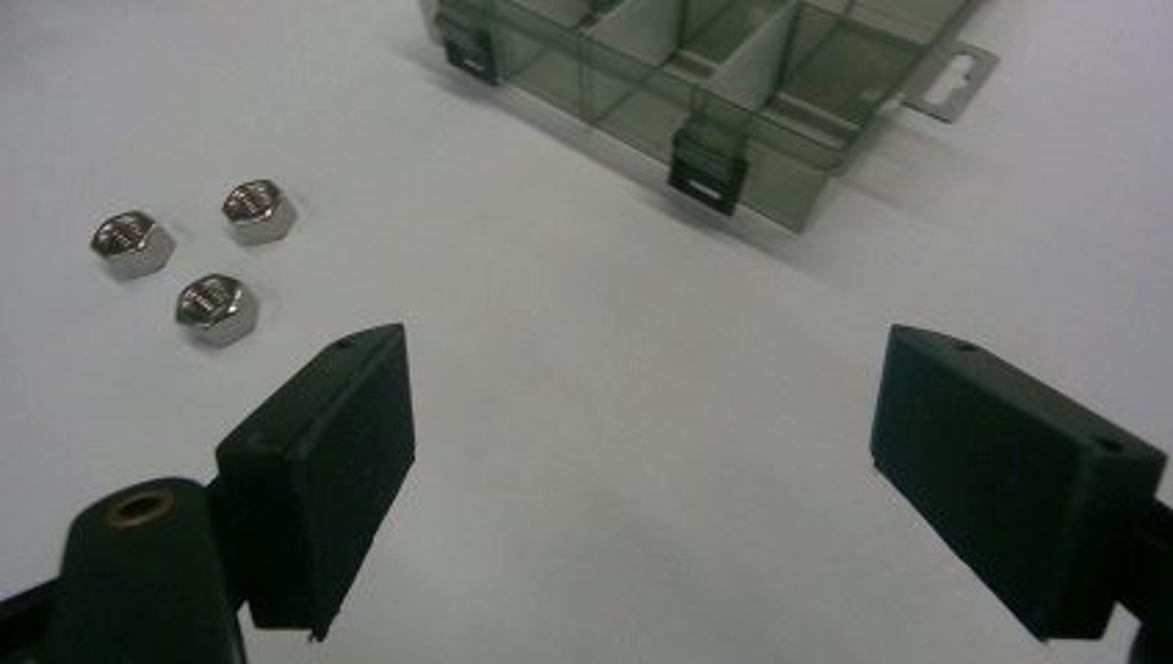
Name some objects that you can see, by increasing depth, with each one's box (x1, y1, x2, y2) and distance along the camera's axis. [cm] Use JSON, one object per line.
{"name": "silver hex nut", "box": [177, 274, 260, 349], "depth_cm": 19.2}
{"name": "silver hex nut", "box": [91, 210, 177, 279], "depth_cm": 20.7}
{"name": "silver hex nut", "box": [221, 180, 299, 246], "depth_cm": 21.5}
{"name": "clear plastic organizer box", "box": [426, 0, 996, 230], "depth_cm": 23.3}

